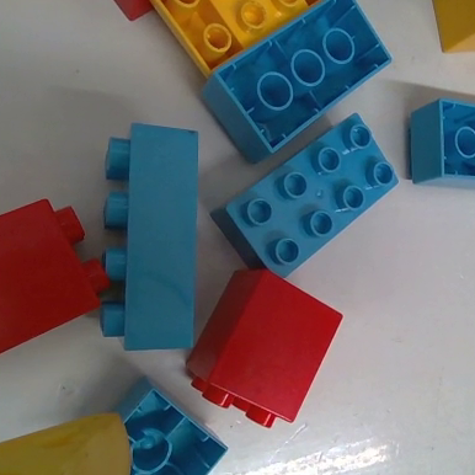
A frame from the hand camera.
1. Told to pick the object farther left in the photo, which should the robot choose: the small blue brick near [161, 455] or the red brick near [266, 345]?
the small blue brick
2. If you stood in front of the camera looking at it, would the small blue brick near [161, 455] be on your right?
yes
